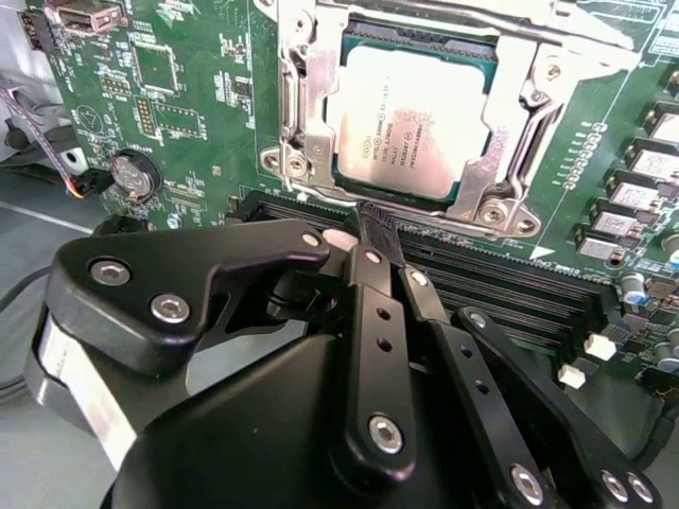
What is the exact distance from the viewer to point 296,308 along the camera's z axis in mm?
113

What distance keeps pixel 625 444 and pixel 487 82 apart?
14.4 centimetres

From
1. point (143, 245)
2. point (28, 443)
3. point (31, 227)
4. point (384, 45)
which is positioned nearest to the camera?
point (143, 245)

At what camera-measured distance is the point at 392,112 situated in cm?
12.5

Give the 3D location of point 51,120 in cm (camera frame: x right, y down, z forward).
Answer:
(-14.5, -6.7, 21.0)

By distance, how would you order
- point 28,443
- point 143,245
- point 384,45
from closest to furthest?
point 143,245
point 384,45
point 28,443

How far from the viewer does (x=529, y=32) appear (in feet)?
0.34

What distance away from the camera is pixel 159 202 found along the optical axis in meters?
0.20

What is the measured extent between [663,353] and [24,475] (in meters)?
0.23

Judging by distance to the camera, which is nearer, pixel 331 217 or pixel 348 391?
pixel 348 391

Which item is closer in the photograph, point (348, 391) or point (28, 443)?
point (348, 391)

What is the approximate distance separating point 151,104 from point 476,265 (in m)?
0.14

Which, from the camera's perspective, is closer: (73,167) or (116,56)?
(116,56)

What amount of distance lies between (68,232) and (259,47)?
0.15m

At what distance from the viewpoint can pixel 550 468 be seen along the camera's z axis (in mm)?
87

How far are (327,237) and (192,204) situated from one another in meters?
0.09

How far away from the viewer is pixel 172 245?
0.288 ft

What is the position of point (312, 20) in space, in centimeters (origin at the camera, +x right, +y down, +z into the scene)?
(-0.7, -6.5, 11.7)

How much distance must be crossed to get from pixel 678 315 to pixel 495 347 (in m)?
0.09

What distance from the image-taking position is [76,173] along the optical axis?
0.730ft

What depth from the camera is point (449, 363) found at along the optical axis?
0.295 feet

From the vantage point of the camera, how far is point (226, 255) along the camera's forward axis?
93 millimetres

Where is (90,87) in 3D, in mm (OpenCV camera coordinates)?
(-99, -66, 166)
